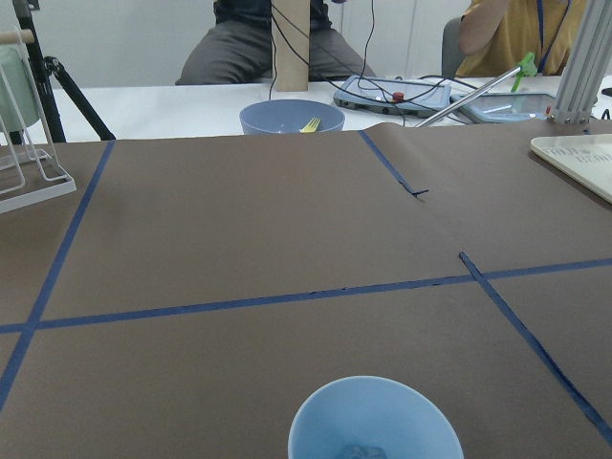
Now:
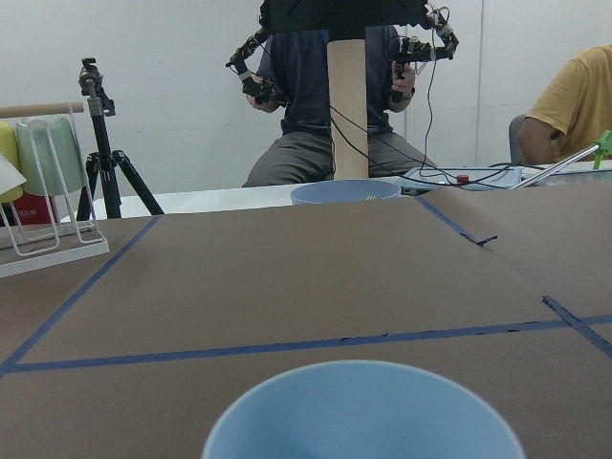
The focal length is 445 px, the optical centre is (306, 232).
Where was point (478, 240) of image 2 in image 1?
[413, 190]
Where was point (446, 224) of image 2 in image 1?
[386, 168]
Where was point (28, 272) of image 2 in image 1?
[0, 213]
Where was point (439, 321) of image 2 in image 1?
[383, 276]
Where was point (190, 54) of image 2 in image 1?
out of view
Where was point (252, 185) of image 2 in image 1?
[188, 84]
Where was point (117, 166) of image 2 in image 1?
[51, 75]
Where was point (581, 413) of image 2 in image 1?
[476, 353]
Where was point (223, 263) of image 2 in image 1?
[195, 208]
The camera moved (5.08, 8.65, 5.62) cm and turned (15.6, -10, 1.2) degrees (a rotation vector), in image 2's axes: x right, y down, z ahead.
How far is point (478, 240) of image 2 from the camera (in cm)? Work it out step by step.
Match in image 1: (413, 190)
Lens distortion: small
With the camera's turn undone = (413, 190) rotated by (-15.6, 10, -1.2) degrees = (502, 310)
Parallax in y = 310 - 240 = 70 px
Pixels from centre = 310 - 232 = 78 px
Depth = (focal length * move down - pixels from centre * move ahead) / parallax = (445 * 8.65 - 78 * 5.62) / 70 = (3849.25 - 438.36) / 70 = 3410.89 / 70 = 48.7 cm
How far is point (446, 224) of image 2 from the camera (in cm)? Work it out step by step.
Match in image 1: (386, 168)
Lens distortion: small
With the camera's turn undone = (386, 168) rotated by (-15.6, 10, -1.2) degrees = (470, 287)
Parallax in y = 287 - 224 = 63 px
Pixels from centre = 287 - 232 = 55 px
Depth = (focal length * move down - pixels from centre * move ahead) / parallax = (445 * 8.65 - 55 * 5.62) / 63 = (3849.25 - 309.1) / 63 = 3540.15 / 63 = 56.2 cm
